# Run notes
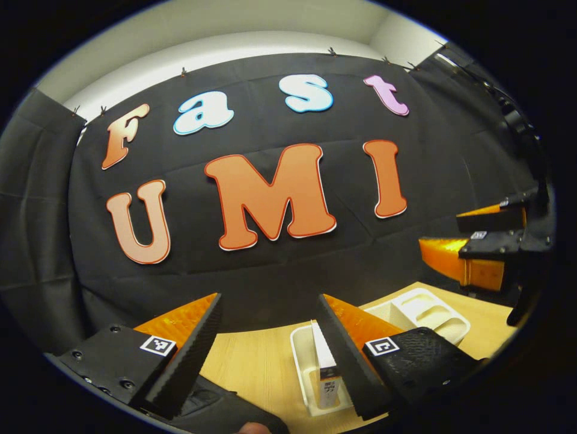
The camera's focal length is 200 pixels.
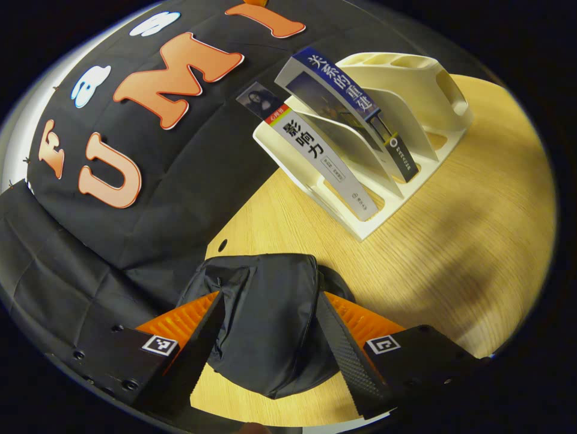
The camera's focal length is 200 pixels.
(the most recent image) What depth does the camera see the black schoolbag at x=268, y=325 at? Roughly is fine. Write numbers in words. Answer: nine inches
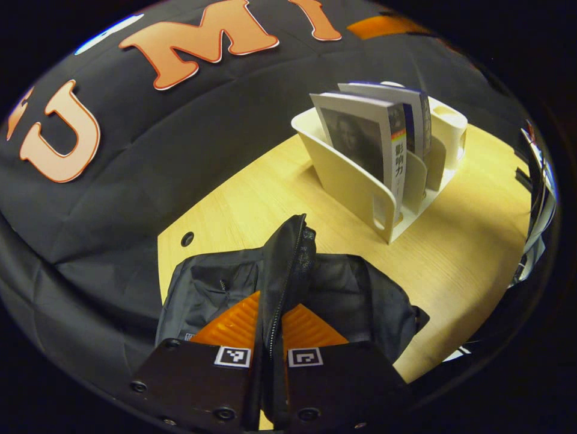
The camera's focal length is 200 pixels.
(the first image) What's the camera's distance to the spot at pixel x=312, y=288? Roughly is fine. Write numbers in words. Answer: twenty-four inches
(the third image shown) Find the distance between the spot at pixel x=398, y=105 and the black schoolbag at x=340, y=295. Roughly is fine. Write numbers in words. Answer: eleven inches
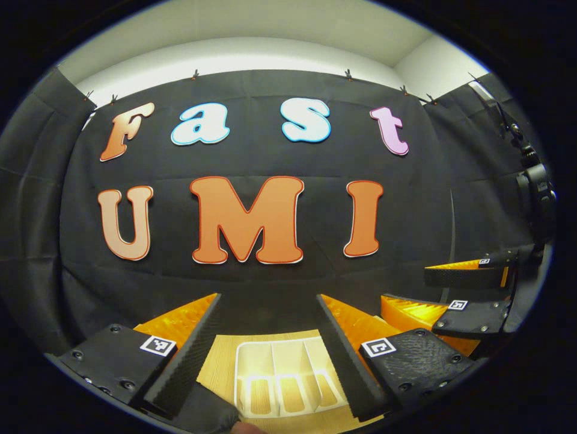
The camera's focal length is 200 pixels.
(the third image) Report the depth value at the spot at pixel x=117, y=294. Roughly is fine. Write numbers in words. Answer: twenty inches
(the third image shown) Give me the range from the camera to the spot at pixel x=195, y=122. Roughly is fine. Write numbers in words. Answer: seventeen inches
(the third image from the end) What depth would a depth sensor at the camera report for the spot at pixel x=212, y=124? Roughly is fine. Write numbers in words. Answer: twenty inches
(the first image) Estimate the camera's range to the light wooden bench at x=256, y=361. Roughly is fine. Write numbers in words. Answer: seventeen inches
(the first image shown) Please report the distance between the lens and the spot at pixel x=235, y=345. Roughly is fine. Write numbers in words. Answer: twenty-one inches
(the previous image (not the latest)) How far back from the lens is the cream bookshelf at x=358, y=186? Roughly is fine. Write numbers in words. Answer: eleven inches
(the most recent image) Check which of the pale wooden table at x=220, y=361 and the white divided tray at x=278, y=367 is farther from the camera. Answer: the pale wooden table
